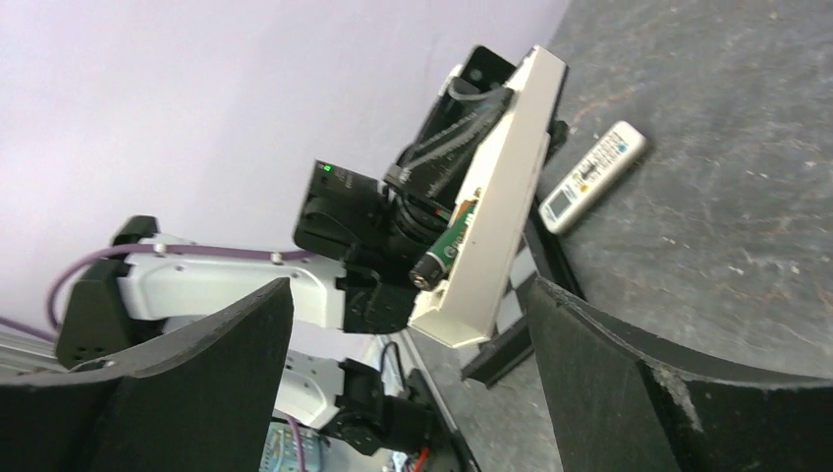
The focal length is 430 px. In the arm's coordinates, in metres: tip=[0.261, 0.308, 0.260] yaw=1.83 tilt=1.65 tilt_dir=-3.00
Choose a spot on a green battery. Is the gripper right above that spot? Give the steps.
Green battery: at (432, 267)
Going straight down, the gripper lands at: (428, 292)
Offset right in the picture: about 0.006 m
Offset up in the picture: about 0.007 m
Picture right, in the arm's axes = (cos(yaw), sin(yaw)) = (cos(1.83), sin(1.83)) = (-0.256, 0.967)
Picture up, in the arm's axes = (-sin(yaw), cos(yaw)) = (-0.967, -0.256)
Move = offset right * picture right + offset up * picture up = 0.006 * (-0.256, 0.967) + 0.007 * (-0.967, -0.256) = (-0.008, 0.004) m
Goal = tip + move = (0.261, 0.308) + (-0.008, 0.004) = (0.253, 0.312) m
Length of the move = sqrt((-0.008)^2 + 0.004^2) = 0.009 m
Lined up (within 0.02 m)? 0.009 < 0.02, so yes
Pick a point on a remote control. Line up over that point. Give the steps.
Remote control: at (617, 149)
Going straight down, the gripper lands at: (428, 292)
Offset right in the picture: about 0.020 m
Offset up in the picture: about 0.270 m
Picture right, in the arm's axes = (cos(yaw), sin(yaw)) = (cos(1.83), sin(1.83)) = (-0.256, 0.967)
Picture up, in the arm's axes = (-sin(yaw), cos(yaw)) = (-0.967, -0.256)
Move = offset right * picture right + offset up * picture up = 0.020 * (-0.256, 0.967) + 0.270 * (-0.967, -0.256) = (-0.266, -0.050) m
Goal = tip + move = (0.261, 0.308) + (-0.266, -0.050) = (-0.005, 0.258) m
Length of the move = sqrt((-0.266)^2 + (-0.050)^2) = 0.271 m
Lined up before moving (within 0.02 m)? 0.271 >= 0.02, so no
